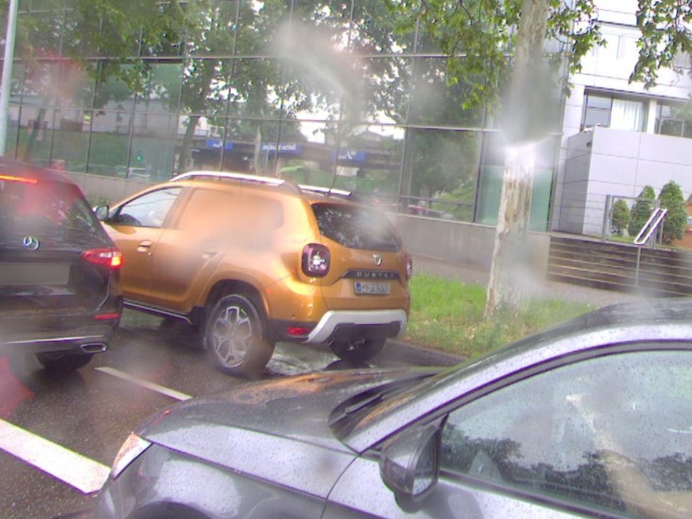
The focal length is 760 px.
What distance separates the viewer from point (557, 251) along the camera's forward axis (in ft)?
63.9

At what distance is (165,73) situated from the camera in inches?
1438

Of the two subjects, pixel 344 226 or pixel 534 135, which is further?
pixel 534 135

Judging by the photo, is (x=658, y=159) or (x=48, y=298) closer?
(x=48, y=298)

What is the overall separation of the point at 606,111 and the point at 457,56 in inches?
1264

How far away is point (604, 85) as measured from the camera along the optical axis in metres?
41.5

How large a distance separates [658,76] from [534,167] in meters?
3.59

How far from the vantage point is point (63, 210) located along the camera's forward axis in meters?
5.37

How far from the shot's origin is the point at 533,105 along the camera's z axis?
948 centimetres

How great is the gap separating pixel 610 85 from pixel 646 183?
8.21 metres

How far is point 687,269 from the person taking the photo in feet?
56.8

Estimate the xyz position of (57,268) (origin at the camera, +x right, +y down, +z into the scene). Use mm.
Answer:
(-1889, 48, 5462)

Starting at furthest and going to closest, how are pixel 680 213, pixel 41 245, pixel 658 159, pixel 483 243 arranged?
pixel 658 159, pixel 680 213, pixel 483 243, pixel 41 245

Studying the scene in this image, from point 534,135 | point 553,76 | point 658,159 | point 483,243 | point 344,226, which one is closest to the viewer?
point 344,226

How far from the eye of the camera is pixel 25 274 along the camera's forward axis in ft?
17.2

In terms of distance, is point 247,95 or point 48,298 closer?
point 48,298

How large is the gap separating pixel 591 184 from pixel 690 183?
504 centimetres

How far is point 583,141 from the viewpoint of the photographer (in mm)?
38266

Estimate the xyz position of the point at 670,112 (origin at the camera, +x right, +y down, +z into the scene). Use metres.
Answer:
(19.48, -8.48, 42.93)

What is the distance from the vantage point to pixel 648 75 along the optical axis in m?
11.5

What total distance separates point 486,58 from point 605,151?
86.7 ft

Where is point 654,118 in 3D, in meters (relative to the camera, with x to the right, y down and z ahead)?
(17.96, -7.90, 41.80)

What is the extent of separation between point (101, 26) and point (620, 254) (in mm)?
13586
